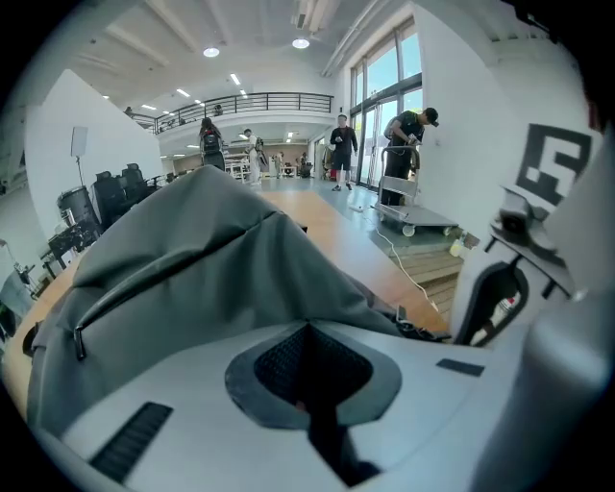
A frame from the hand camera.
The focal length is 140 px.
Question: What distance is the spot at pixel (x=390, y=222) from the camera at? Reply in plain English.
Answer: Roughly 1.70 m from the viewpoint.

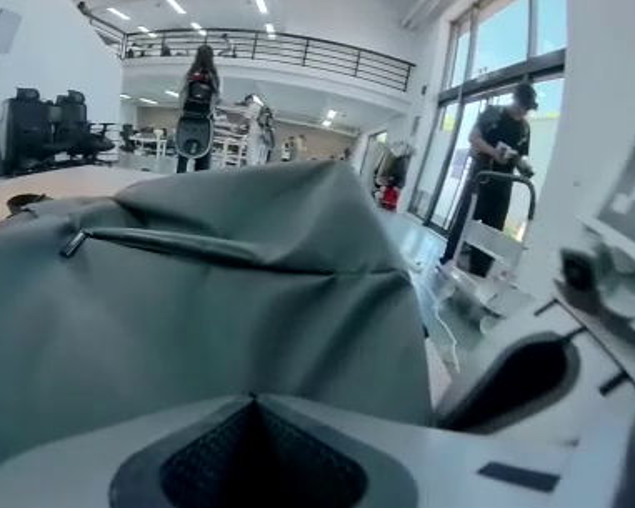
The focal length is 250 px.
Question: What distance is the spot at pixel (x=44, y=95) from the camera at? Reply in plain English.
Answer: Roughly 1.87 m from the viewpoint.

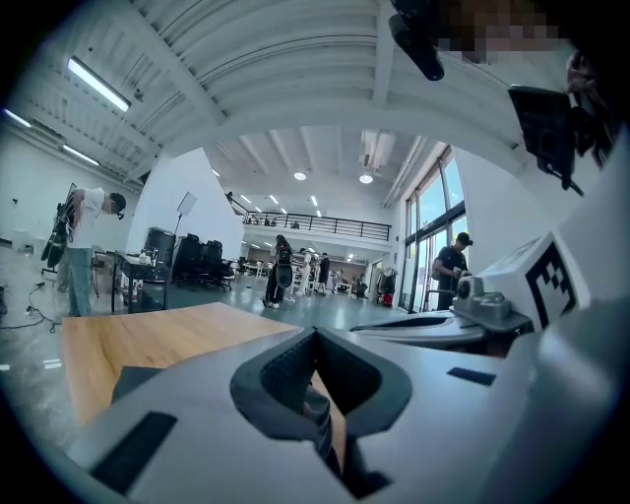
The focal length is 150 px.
Question: What distance is the spot at pixel (x=261, y=305) from the camera at? Reply in plain English.
Answer: Roughly 2.95 m from the viewpoint.

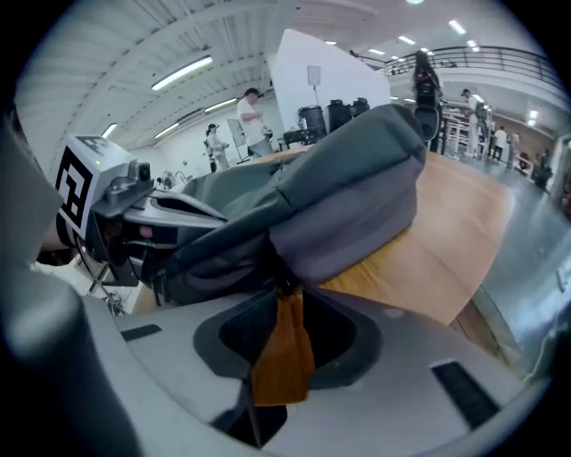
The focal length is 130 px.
Question: What distance is the spot at pixel (x=266, y=171) from the camera at? Reply in plain English.
Answer: Roughly 0.29 m from the viewpoint.

